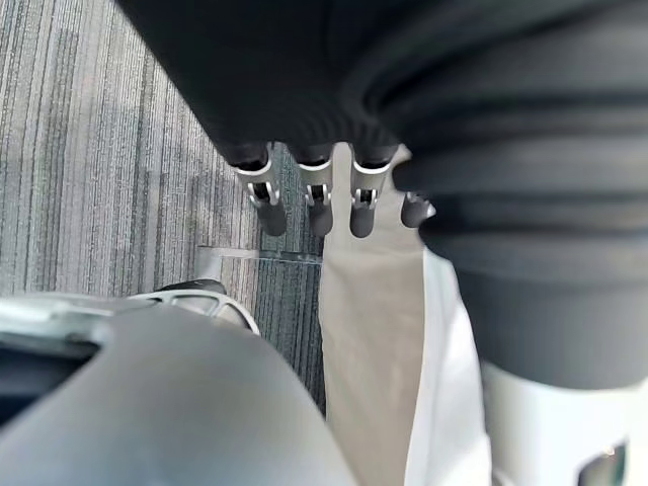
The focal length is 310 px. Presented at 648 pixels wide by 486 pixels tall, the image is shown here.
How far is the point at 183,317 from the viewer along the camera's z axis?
146 mm

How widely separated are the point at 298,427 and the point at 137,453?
5.9 cm

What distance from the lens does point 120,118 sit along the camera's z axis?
18.97 inches

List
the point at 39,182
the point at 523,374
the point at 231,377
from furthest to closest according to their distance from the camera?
1. the point at 39,182
2. the point at 231,377
3. the point at 523,374

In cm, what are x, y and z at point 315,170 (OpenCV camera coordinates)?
(-0.8, -3.9, 14.8)

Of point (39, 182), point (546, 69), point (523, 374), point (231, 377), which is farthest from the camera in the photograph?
point (39, 182)

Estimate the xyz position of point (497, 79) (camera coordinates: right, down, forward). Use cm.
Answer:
(2.5, -2.6, 4.7)

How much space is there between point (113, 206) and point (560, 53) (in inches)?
22.57

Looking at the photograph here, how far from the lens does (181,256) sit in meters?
0.505

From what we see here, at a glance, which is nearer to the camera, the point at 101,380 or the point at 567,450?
the point at 567,450

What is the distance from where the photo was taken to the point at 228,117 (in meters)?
0.080

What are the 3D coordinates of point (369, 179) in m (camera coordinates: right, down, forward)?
(0.017, -0.034, 0.142)

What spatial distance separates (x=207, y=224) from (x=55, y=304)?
407 millimetres

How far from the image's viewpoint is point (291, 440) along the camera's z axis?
0.114 metres

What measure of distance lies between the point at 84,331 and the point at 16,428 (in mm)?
44

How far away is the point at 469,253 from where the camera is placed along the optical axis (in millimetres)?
61

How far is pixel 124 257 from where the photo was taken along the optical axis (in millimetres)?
482

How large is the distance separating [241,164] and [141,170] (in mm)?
462

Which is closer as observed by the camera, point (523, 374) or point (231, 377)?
point (523, 374)

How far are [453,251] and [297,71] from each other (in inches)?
1.92

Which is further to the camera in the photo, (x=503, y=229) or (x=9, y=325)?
(x=9, y=325)

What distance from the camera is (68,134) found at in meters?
0.462

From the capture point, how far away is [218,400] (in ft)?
0.354
